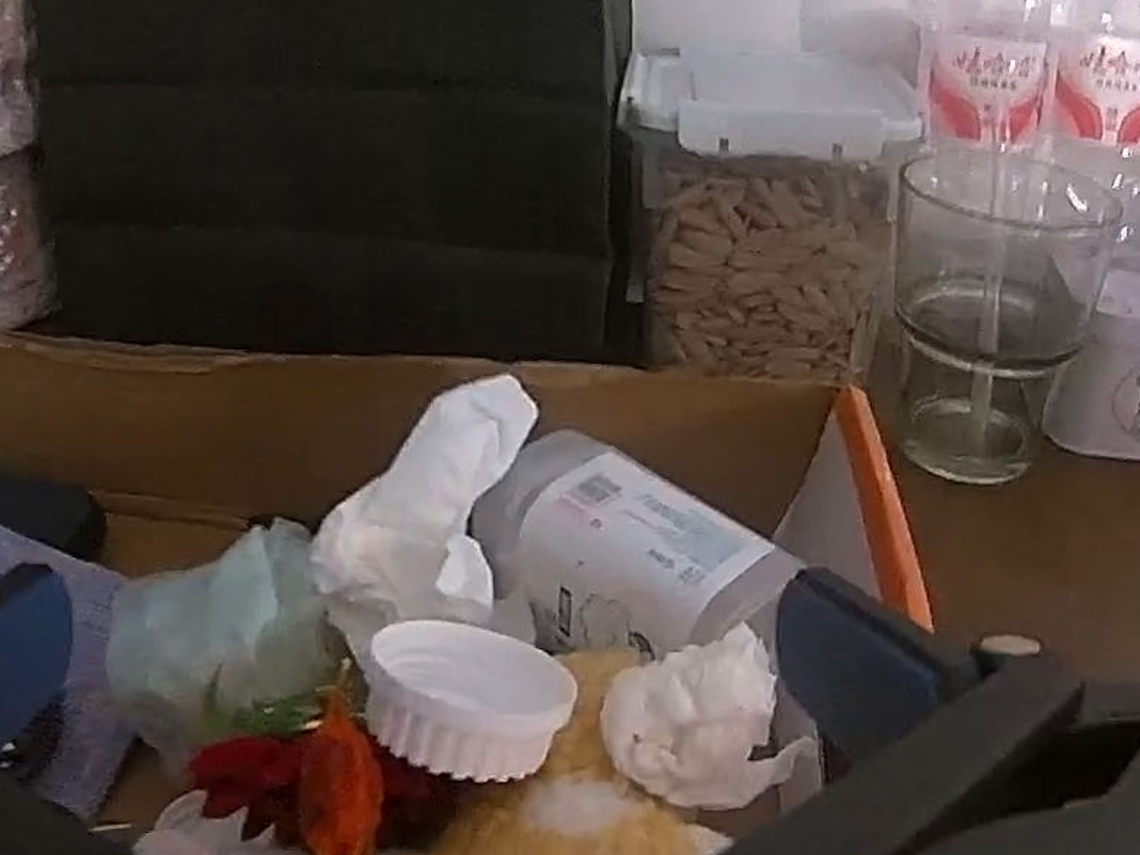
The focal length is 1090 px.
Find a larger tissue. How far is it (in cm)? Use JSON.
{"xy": [427, 507], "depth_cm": 26.2}
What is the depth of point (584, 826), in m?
0.181
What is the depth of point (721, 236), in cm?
41.0
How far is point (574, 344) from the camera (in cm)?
43.4
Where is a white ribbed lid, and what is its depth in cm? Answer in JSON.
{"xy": [463, 696], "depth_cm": 19.2}
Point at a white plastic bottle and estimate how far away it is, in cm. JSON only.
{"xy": [631, 536], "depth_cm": 25.1}
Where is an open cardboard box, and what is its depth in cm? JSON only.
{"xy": [369, 420], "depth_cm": 33.9}
